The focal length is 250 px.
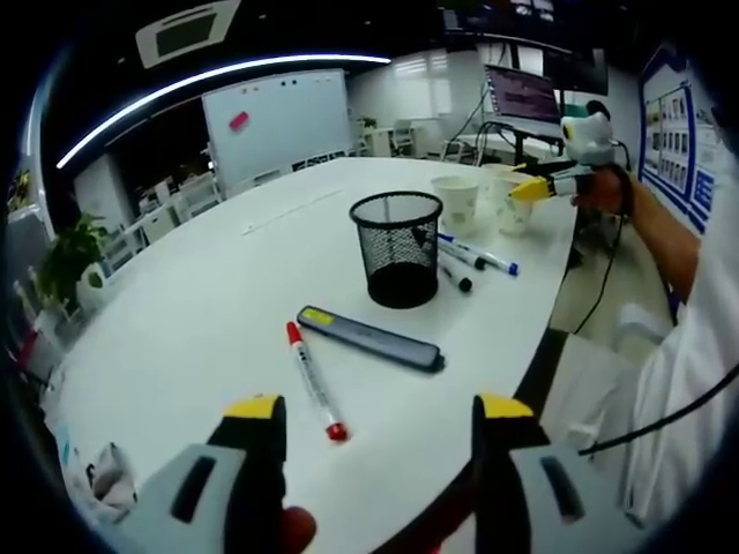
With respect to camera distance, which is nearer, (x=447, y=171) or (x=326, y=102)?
(x=447, y=171)

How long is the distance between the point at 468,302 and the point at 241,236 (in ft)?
1.661

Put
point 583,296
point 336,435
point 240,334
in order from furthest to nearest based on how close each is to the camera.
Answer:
point 583,296 → point 240,334 → point 336,435

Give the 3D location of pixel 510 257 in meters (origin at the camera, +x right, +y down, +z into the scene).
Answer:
(0.183, -0.031, 0.297)

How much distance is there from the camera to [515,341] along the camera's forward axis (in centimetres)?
19.6

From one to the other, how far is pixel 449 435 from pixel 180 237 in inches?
37.22

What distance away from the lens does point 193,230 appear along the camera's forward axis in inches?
26.12

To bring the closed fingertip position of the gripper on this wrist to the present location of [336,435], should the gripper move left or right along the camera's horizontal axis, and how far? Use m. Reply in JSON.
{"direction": "left", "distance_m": 0.026}

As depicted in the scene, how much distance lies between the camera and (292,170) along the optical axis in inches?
50.67

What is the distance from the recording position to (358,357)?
21.1 centimetres

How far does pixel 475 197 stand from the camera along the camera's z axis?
31.8 cm

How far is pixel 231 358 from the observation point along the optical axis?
0.725 ft

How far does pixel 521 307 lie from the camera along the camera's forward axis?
22.6cm

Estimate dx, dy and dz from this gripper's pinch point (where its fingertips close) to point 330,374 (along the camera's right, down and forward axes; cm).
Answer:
(-3.8, 3.2, 7.5)

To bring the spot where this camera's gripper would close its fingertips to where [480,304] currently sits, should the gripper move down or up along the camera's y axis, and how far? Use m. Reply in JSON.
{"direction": "up", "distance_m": 0.026}

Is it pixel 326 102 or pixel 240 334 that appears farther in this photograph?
pixel 326 102

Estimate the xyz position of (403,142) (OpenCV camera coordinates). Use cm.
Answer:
(51.2, -271.8, 421.8)

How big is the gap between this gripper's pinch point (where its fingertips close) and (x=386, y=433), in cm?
6.7

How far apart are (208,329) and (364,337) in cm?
21.9

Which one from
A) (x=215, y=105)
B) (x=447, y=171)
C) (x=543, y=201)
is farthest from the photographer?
(x=215, y=105)

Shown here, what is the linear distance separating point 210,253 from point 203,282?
0.433 feet

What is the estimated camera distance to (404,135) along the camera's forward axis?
13.669ft

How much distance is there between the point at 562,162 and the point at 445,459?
0.417 metres

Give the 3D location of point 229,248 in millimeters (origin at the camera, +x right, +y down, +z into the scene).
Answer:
(-323, -70, 456)

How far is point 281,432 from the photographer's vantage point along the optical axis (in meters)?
0.084

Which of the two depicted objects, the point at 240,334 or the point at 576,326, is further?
the point at 576,326

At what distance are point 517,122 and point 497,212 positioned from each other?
57.9cm
